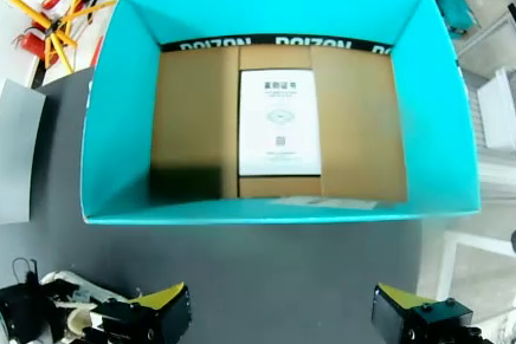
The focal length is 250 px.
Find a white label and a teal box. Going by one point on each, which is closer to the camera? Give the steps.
White label: at (278, 123), depth: about 34.4 cm
Teal box: at (371, 10), depth: about 24.5 cm
Depths: 24.5 < 34.4
Closer to the camera: teal box
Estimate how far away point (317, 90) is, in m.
0.342
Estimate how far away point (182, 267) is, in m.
0.347
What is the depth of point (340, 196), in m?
0.346
